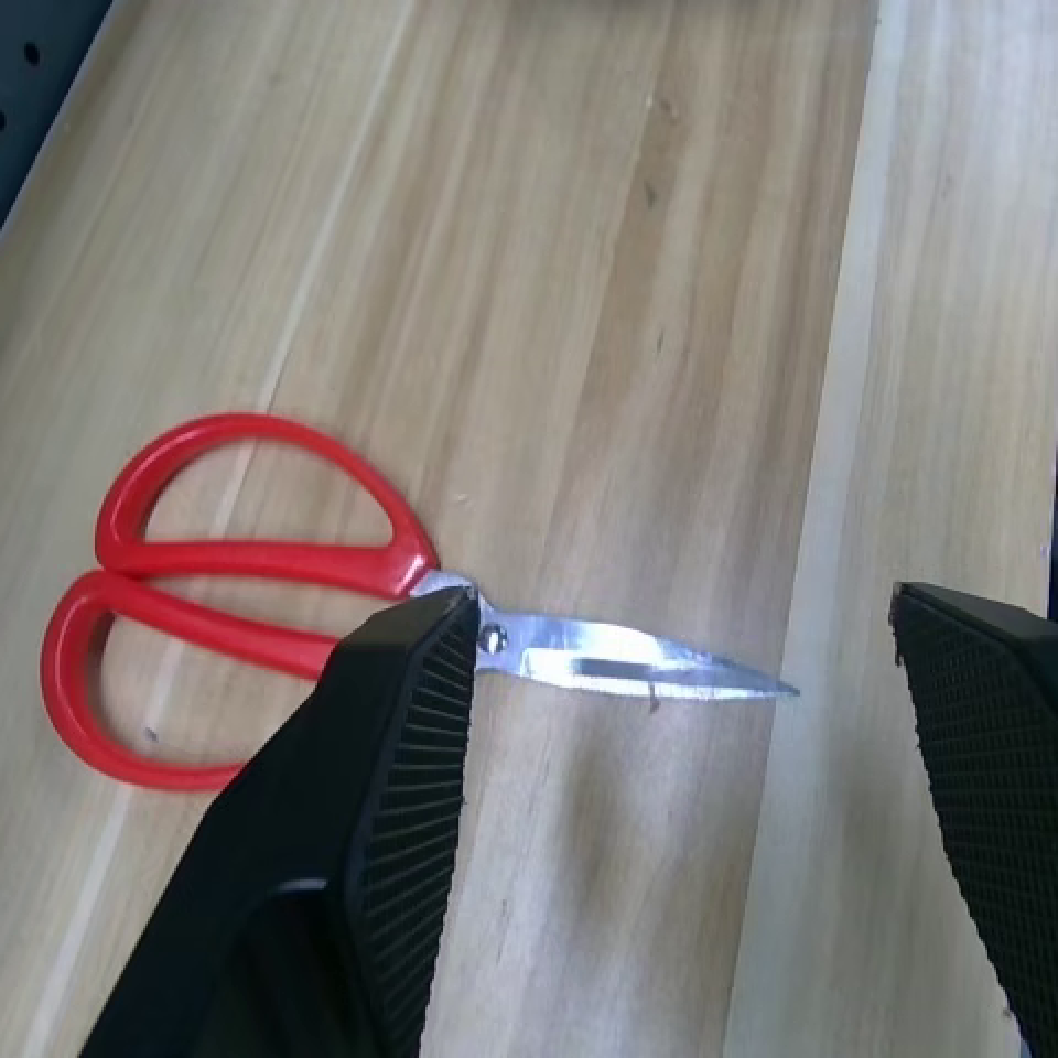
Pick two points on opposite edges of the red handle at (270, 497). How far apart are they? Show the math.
Actual size ≈ 3.9 cm
Edge pixels: (264, 576), (278, 418)
Size in the image = √((278 − 264)² + (576 − 418)²) = 159 px
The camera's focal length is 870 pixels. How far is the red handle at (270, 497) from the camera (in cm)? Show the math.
Depth = focal length × actual size ÷ size in the image = 870 × 3.9 ÷ 159 = 21.3 cm
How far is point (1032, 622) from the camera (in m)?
0.086
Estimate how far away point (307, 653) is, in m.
0.191
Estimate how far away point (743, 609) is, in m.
0.195
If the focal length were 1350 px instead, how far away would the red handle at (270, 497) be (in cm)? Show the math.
Depth = focal length × actual size ÷ size in the image = 1350 × 3.9 ÷ 159 = 33.1 cm
